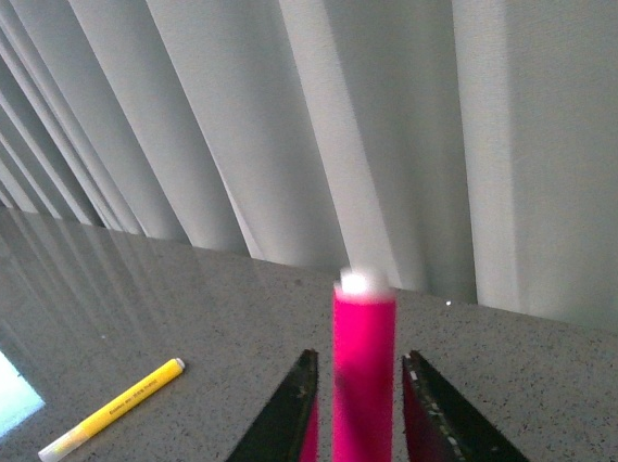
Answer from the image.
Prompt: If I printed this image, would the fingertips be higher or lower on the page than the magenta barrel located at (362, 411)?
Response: Higher

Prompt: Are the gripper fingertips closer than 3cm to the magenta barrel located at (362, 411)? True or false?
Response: True

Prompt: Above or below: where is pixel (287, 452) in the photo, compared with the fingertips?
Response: Below

